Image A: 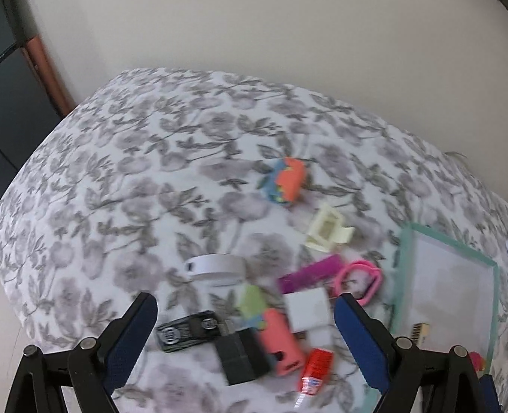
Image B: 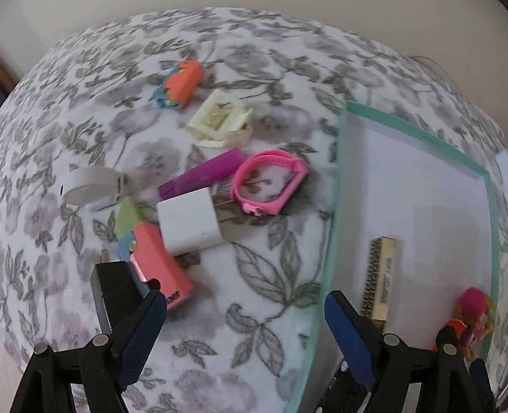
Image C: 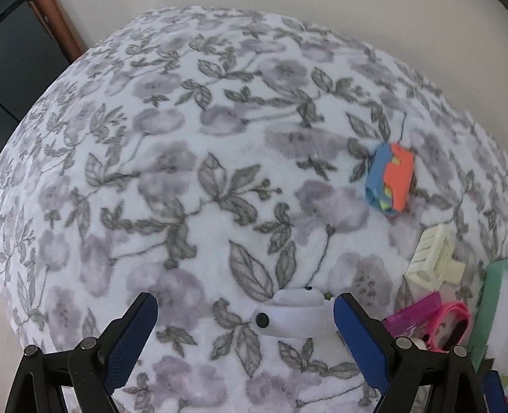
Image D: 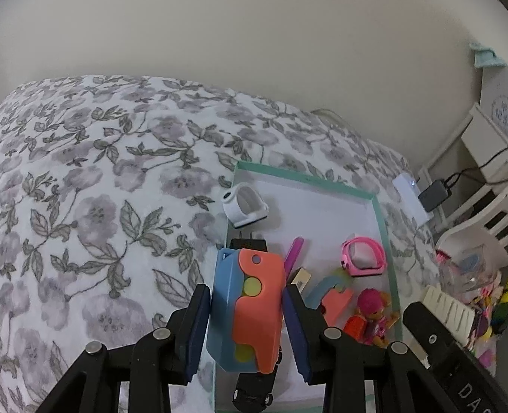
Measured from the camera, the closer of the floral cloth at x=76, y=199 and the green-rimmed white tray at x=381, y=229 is the floral cloth.
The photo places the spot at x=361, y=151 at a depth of 46 cm.
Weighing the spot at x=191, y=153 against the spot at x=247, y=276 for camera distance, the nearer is the spot at x=247, y=276.
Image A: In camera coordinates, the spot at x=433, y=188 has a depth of 32 cm.
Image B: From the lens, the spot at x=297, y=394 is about 12 cm away.
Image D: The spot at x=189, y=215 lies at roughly 27 cm from the camera.
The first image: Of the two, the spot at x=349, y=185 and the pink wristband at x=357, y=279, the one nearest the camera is the pink wristband at x=357, y=279.
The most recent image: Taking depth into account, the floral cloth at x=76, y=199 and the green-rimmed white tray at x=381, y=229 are 44 cm apart.
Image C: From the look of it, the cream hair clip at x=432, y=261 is 14 cm from the camera.
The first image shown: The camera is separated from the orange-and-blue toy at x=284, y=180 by 30 cm.
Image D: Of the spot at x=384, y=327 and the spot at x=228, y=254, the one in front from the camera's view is the spot at x=228, y=254.
